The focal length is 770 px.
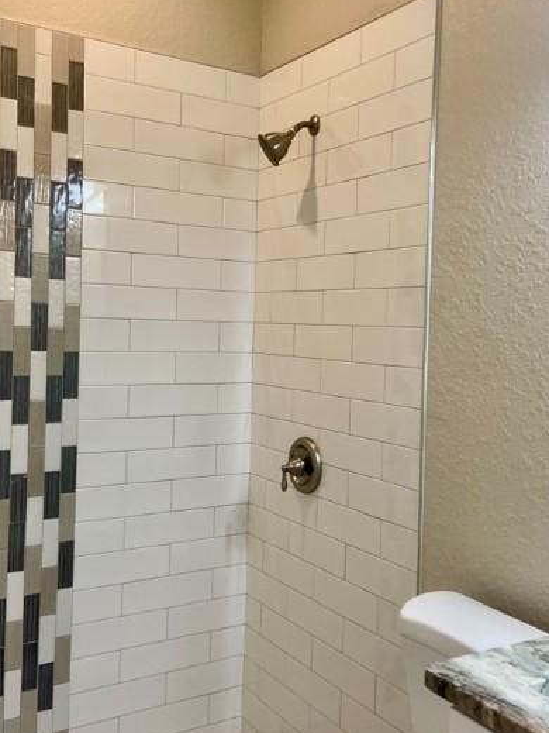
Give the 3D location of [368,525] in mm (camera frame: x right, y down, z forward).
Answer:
(253, 426, 2081)

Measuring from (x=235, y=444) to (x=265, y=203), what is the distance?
81 cm

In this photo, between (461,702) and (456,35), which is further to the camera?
(456,35)

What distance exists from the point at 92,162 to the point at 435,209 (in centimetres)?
105

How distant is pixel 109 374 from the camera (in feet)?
7.70

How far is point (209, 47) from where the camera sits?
8.10ft

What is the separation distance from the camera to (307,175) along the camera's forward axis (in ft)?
7.61

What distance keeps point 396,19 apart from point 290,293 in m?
0.84

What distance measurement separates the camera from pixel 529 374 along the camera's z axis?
1608 millimetres

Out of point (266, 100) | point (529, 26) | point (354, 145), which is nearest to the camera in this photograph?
point (529, 26)

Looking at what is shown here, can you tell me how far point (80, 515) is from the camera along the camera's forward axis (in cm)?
234

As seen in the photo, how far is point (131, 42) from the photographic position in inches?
92.0

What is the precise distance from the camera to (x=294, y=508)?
7.82 feet

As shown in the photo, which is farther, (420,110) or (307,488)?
(307,488)

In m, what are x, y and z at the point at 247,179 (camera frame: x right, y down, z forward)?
(-0.09, -0.62, 2.56)

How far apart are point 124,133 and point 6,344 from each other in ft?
2.37

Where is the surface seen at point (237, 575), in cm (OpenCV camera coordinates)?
(-12, 70, 263)

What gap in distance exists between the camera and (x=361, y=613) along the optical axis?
2.11m

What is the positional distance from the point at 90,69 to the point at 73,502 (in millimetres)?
1278

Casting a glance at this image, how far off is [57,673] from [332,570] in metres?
0.88

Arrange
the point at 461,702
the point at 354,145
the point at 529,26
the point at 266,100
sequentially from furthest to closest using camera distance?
the point at 266,100, the point at 354,145, the point at 529,26, the point at 461,702

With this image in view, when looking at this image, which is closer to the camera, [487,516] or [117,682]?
[487,516]

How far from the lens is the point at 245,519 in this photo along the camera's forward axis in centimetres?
263
